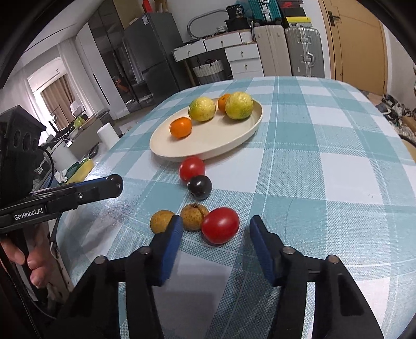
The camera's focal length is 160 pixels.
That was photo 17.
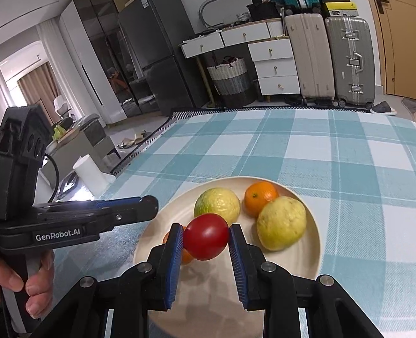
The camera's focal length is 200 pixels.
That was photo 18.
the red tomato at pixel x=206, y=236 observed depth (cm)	11.0
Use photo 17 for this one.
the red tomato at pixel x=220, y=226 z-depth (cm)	11.7
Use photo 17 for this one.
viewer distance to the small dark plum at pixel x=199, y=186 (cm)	15.5
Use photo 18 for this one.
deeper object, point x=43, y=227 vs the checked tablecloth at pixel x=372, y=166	checked tablecloth at pixel x=372, y=166
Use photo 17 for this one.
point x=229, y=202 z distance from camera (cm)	15.9
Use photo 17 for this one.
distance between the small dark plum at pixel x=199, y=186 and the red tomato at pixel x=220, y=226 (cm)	5.1
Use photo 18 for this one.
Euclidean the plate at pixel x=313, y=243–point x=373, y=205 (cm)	10.6
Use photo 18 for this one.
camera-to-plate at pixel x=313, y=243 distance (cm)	14.9
